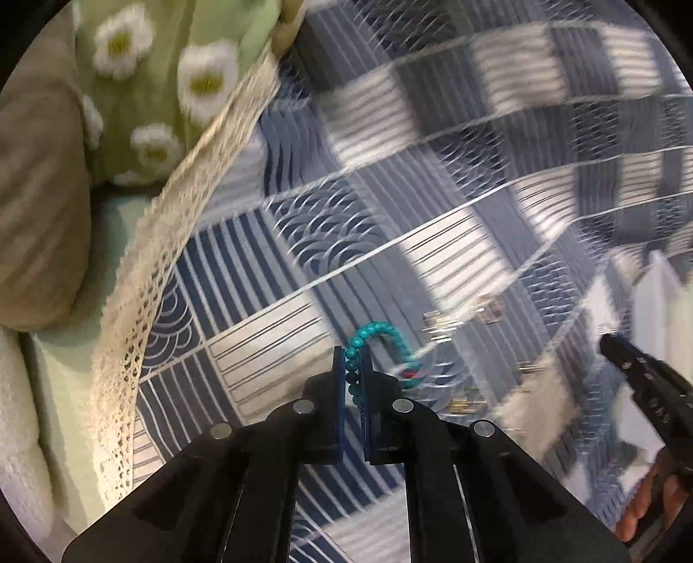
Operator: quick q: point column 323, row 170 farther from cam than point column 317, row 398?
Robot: yes
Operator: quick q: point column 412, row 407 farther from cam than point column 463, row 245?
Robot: no
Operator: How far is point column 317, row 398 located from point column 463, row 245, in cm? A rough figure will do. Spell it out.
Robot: seventeen centimetres
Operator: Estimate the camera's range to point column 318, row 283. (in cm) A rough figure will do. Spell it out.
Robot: seventeen centimetres
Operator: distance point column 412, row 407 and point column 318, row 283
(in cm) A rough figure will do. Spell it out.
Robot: eleven centimetres
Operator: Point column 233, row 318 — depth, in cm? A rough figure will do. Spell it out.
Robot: fifteen centimetres
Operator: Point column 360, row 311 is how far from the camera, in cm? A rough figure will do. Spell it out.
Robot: seventeen centimetres
